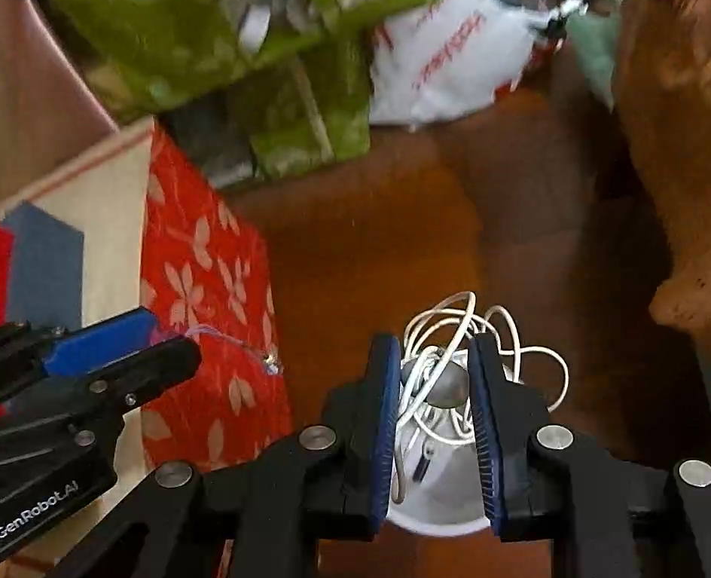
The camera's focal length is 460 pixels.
range to the point at [358, 425]:
8.8 centimetres
depth at the point at [623, 451]:
51.1 centimetres
lens-to-point at [493, 410] distance:
8.9 centimetres
